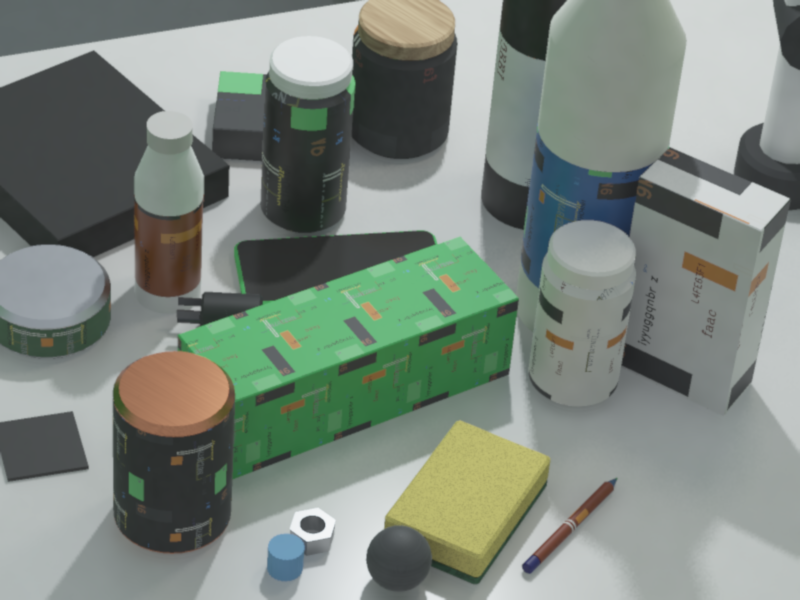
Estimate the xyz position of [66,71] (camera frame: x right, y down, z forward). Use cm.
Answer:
(-24.8, -17.0, 194.2)

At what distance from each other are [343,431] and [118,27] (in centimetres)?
183.7

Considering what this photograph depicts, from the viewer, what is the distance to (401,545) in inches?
62.51

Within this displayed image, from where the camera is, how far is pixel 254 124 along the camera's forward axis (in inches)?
75.29

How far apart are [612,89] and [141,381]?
35.0 centimetres

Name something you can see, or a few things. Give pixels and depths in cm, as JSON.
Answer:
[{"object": "jar", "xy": [307, 134], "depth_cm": 180.1}, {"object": "sponge", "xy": [471, 498], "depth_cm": 164.1}]

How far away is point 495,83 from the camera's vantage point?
183.6cm

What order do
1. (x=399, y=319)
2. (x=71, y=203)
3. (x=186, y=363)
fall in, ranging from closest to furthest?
(x=186, y=363) → (x=399, y=319) → (x=71, y=203)

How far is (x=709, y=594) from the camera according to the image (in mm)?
1628

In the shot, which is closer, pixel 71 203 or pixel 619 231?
pixel 619 231

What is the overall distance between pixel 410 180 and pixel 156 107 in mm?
194

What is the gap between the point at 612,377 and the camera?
173.8 centimetres

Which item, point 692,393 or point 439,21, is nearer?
point 692,393

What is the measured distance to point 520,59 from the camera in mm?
1796

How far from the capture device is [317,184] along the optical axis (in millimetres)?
1832

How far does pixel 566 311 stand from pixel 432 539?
0.182 m

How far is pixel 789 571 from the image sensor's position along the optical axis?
1648 millimetres

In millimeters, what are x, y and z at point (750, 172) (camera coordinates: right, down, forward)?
(257, -93, 1913)
